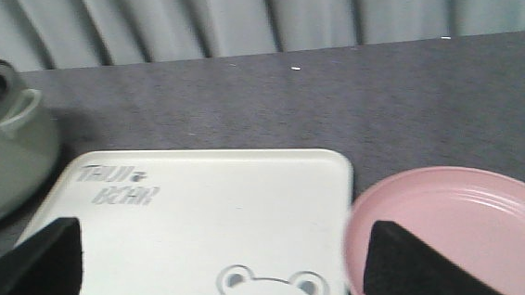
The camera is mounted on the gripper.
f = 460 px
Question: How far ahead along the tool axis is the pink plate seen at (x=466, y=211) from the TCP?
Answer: Still 0.277 m.

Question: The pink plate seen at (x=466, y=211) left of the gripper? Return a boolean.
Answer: false

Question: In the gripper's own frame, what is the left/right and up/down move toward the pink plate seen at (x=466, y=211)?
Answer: Shift 0.227 m to the right and 0.150 m down.

